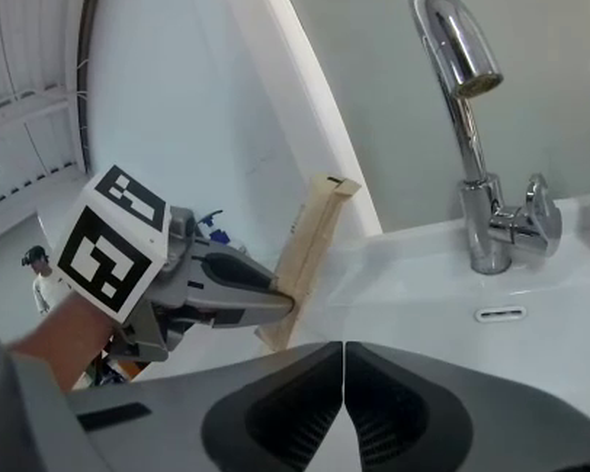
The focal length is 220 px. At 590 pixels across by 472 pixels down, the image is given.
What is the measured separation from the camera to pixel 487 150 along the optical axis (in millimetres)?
265

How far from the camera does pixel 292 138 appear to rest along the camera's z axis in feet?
1.21

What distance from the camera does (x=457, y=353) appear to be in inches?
7.54

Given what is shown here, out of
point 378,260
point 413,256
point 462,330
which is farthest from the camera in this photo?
point 378,260

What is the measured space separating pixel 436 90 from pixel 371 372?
0.42 m

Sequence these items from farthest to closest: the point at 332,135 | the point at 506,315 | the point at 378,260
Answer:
1. the point at 332,135
2. the point at 378,260
3. the point at 506,315

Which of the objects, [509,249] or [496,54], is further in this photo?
[496,54]

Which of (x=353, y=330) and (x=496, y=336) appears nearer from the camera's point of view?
(x=496, y=336)

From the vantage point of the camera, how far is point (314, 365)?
0.273 ft

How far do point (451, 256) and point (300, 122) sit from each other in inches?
13.43

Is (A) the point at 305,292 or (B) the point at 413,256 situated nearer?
(A) the point at 305,292

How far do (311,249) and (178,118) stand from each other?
592mm

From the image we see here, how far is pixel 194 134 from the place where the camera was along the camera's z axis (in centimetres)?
52.8

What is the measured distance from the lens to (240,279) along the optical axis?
0.23 m

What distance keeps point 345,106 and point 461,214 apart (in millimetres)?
324

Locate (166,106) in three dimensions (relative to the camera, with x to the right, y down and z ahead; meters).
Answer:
(-0.391, -0.364, 0.570)

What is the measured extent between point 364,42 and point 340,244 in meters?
0.39

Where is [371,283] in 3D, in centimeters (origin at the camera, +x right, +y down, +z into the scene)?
(10.5, 6.9, 29.3)

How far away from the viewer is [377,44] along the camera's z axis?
12.14 inches

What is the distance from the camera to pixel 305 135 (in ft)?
1.28

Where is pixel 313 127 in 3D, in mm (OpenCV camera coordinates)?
(29, -214, 407)

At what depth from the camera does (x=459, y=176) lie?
315 millimetres

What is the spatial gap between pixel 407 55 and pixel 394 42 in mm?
37
